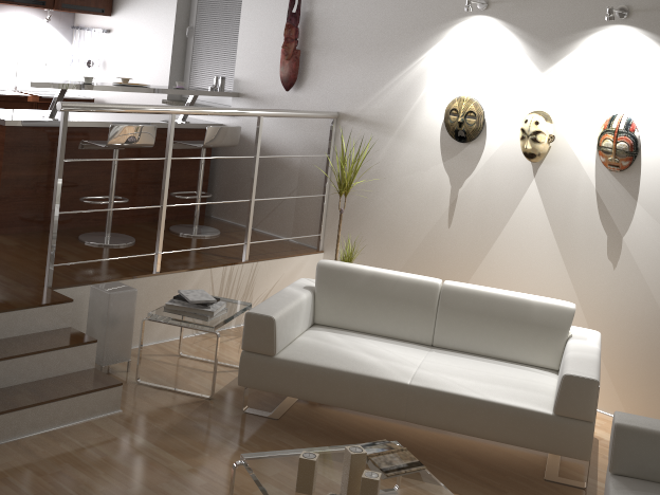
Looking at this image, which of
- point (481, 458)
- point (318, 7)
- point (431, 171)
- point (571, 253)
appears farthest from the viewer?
point (318, 7)

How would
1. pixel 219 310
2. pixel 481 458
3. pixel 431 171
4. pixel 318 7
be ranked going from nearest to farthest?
pixel 481 458
pixel 219 310
pixel 431 171
pixel 318 7

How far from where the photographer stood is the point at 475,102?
599 cm

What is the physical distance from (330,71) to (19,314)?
2979mm

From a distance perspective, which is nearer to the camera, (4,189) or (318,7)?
(4,189)

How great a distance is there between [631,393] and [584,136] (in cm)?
151

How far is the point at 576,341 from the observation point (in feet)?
16.3

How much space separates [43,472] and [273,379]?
46.1 inches

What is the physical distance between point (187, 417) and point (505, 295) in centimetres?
179

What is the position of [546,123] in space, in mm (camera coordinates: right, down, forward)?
(1331, -758, 5623)

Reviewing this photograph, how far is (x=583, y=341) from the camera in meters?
4.97

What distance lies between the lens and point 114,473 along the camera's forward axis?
4.31 metres

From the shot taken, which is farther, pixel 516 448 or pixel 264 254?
pixel 264 254

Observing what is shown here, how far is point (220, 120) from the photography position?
7697mm

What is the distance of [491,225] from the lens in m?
6.04

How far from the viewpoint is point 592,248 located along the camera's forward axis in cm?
558

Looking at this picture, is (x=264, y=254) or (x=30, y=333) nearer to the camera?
(x=30, y=333)

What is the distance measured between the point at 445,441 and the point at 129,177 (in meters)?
3.37

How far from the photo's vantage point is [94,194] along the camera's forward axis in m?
6.94

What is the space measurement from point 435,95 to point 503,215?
3.12 feet

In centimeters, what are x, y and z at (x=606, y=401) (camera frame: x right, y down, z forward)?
(163, 89, 564)

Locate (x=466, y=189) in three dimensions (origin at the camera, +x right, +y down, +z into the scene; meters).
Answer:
(0.91, -0.38, 6.14)

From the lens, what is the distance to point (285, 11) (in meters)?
7.10
